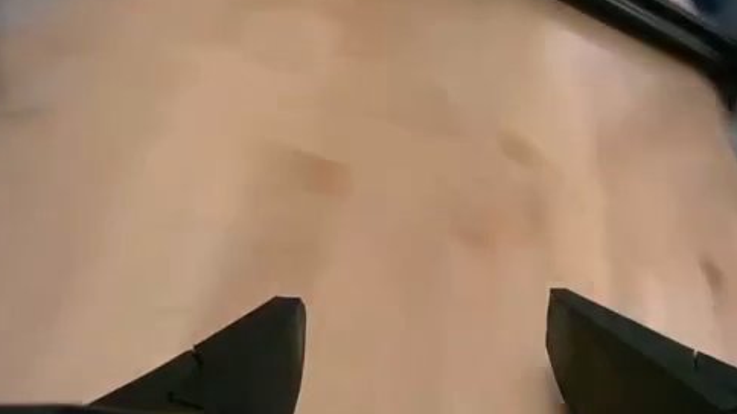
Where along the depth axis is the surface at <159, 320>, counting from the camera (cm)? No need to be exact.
about 20 cm
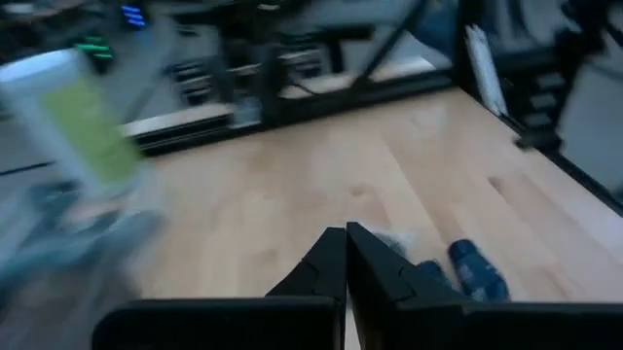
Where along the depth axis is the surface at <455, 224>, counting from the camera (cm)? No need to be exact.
about 36 cm
